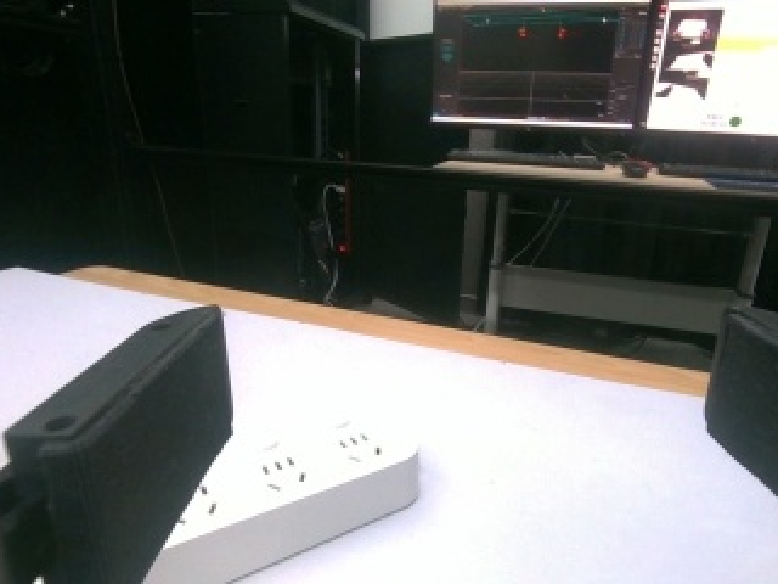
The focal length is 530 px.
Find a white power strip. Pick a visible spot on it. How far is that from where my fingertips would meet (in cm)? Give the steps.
Where the fingertips would meet: at (452, 322), depth ~ 11.2 cm
White power strip: at (290, 492), depth ~ 24.2 cm
Forward = object depth - fingertip depth = 24.2 - 11.2 = 13.0 cm
Right of the fingertips ~ -6.4 cm
Down from the fingertips ~ 8.6 cm
Distance = sqrt(forward**2 + right**2 + down**2) = sqrt(13.0**2 + (-6.4)**2 + 8.6**2) = 16.8 cm
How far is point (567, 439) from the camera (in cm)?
35.0
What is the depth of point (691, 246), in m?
1.906
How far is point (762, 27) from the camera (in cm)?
138.9
